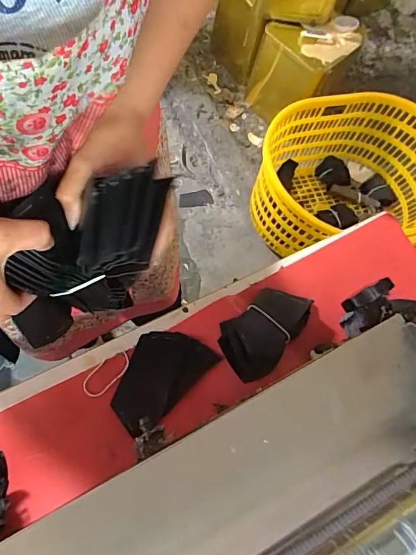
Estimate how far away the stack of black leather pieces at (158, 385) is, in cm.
51.3
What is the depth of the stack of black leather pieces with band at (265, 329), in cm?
51.5
